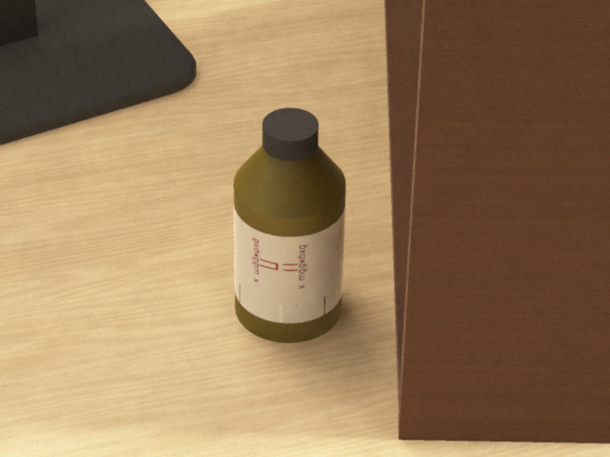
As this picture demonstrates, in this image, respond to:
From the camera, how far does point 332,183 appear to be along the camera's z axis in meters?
1.079

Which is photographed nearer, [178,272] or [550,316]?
[550,316]

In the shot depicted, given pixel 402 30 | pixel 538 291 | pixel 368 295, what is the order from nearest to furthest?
pixel 538 291 → pixel 368 295 → pixel 402 30

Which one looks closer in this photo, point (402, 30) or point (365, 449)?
point (365, 449)

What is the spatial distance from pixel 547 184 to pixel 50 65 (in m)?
0.462

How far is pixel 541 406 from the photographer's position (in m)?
1.052

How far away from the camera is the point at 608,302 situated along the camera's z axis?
100.5cm

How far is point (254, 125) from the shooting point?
128.4cm

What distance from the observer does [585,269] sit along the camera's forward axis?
991 millimetres

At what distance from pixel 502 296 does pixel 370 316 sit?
0.506 feet

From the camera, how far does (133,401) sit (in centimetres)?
108.9

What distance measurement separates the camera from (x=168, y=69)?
51.68 inches

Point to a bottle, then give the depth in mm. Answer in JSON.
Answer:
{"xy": [289, 232], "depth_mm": 1075}

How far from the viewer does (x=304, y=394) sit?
3.590 feet

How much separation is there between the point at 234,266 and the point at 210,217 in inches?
3.59

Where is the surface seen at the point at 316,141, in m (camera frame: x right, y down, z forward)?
(0.006, -0.046, 1.068)

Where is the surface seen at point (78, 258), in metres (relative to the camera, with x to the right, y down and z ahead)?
(-0.133, 0.018, 1.180)

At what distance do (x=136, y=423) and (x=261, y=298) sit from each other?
10.0 cm
